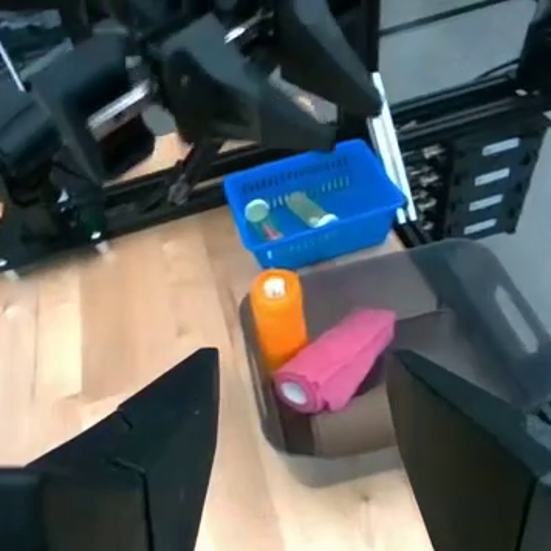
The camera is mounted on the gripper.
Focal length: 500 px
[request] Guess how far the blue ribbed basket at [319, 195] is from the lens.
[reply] 50.5 cm
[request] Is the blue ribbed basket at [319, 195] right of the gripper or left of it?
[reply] Right
